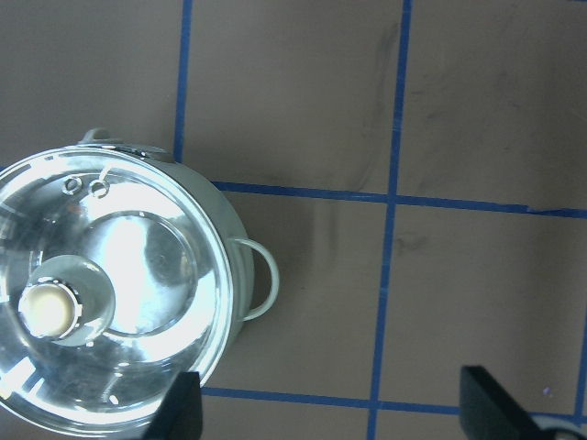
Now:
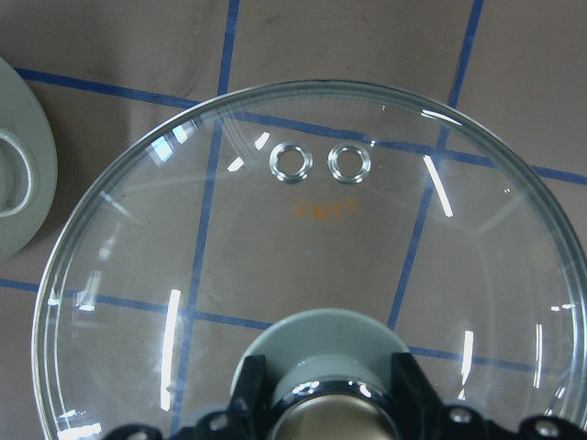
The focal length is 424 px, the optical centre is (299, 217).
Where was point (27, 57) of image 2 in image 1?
[215, 171]
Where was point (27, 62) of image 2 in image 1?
[216, 175]
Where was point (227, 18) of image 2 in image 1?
[393, 119]
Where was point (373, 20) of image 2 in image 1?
[523, 105]
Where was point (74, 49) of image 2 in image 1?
[258, 160]
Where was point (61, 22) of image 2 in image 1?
[247, 138]
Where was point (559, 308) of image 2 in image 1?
out of view
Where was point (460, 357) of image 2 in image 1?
out of view
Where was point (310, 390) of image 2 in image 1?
out of view
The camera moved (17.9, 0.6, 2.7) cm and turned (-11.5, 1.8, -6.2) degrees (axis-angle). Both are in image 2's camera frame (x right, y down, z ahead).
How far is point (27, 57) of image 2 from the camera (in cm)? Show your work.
Match in image 1: (215, 171)
Lens distortion: small
Without the rotation = (215, 171) rotated by (11.5, -1.8, 6.2) degrees = (207, 71)
Parallax in x = 207 - 27 = 180 px
Pixels from centre = 207 - 299 = -92 px
Depth = (focal length × move right - pixels from centre × move ahead) / parallax = (424 × 17.9 - (-92) × 2.7) / 180 = (7589.6 - (-248.4)) / 180 = 7838 / 180 = 43.5 cm
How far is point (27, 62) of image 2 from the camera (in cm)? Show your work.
Match in image 1: (216, 175)
Lens distortion: small
Without the rotation = (216, 175) rotated by (11.5, -1.8, 6.2) degrees = (208, 76)
Parallax in x = 208 - 27 = 181 px
Pixels from centre = 208 - 299 = -91 px
Depth = (focal length × move right - pixels from centre × move ahead) / parallax = (424 × 17.9 - (-91) × 2.7) / 181 = (7589.6 - (-245.7)) / 181 = 7835.3 / 181 = 43.3 cm
